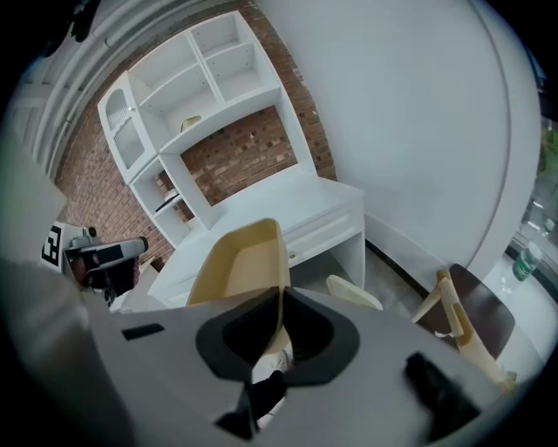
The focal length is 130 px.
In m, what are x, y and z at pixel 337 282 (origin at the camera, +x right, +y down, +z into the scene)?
(0.157, 0.164, 0.321)

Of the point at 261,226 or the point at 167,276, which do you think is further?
the point at 167,276

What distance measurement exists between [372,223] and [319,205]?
0.709 m

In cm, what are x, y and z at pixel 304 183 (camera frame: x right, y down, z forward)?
(13.6, -21.1, 69.9)

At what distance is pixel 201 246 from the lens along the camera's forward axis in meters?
0.583

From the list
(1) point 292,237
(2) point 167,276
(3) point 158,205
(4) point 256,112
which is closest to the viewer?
(1) point 292,237

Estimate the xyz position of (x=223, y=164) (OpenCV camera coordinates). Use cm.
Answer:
(-41.6, -42.4, 87.7)

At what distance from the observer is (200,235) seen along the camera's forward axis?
0.731 metres

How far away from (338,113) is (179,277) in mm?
1233

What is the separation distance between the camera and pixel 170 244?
103.5cm

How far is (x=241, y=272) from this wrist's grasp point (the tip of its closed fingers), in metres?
0.092

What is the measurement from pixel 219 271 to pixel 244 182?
0.892 m

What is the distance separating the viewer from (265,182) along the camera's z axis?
2.975 ft

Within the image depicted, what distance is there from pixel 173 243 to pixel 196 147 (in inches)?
26.92

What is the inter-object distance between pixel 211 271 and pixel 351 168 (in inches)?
40.31

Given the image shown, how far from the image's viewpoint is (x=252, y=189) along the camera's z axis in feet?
2.976

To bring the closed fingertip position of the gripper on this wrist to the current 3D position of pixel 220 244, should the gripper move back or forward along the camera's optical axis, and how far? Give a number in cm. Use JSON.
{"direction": "forward", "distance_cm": 8.6}

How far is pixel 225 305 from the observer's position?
0.070 m

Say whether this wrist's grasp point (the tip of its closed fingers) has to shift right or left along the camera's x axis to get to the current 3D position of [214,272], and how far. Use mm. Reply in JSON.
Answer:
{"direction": "left", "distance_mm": 87}

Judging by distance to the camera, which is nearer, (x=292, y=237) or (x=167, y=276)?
(x=292, y=237)

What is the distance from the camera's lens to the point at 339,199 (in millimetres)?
421

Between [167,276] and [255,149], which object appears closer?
[167,276]

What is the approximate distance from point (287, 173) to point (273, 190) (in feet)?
0.608

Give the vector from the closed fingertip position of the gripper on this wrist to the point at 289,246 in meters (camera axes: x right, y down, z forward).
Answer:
(0.037, 0.029, 0.326)

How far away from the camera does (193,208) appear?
0.668 meters

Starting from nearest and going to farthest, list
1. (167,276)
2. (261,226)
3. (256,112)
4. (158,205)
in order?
(261,226) → (167,276) → (158,205) → (256,112)

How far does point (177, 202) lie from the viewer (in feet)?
2.973
